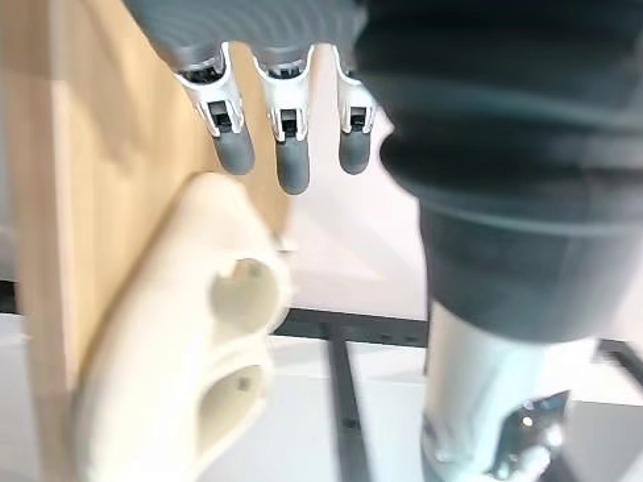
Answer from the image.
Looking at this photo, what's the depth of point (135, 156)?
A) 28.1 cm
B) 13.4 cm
B

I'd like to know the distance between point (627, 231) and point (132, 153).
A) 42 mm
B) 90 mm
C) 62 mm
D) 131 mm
D

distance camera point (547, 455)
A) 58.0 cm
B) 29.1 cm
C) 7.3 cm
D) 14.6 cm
C

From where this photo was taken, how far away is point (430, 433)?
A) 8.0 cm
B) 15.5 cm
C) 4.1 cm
A

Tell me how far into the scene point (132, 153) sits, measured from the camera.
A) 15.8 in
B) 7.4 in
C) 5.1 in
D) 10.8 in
C

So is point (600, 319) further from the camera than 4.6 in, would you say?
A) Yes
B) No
B

